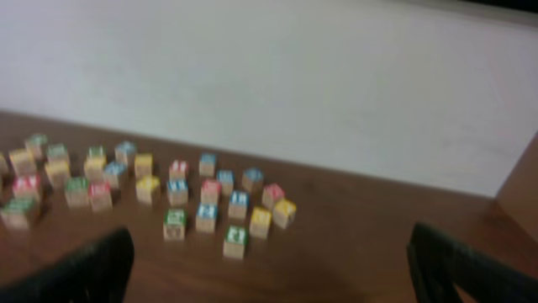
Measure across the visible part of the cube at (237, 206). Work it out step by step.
Actual size ≈ 4.6 cm
Edge pixels: (236, 218), (240, 192)
Size in pixels = √((240 - 236)² + (218 - 192)²) = 26 px
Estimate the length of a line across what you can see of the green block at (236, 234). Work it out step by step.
Actual size ≈ 3.1 cm
Edge pixels: (227, 233), (247, 237)
Size in pixels = √((247 - 227)² + (237 - 233)²) = 20 px
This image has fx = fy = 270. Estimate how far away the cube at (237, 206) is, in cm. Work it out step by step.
Depth = focal length × actual size / size in pixels = 270 × 4.6 / 26 = 47.8 cm
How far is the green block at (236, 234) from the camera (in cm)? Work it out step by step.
Depth = focal length × actual size / size in pixels = 270 × 3.1 / 20 = 41.9 cm
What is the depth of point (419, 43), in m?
0.509
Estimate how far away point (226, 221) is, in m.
0.461
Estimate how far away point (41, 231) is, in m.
0.391
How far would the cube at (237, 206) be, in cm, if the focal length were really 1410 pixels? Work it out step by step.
Depth = focal length × actual size / size in pixels = 1410 × 4.6 / 26 = 249.5 cm
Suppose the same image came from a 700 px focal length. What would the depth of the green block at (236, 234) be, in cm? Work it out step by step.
Depth = focal length × actual size / size in pixels = 700 × 3.1 / 20 = 108.5 cm
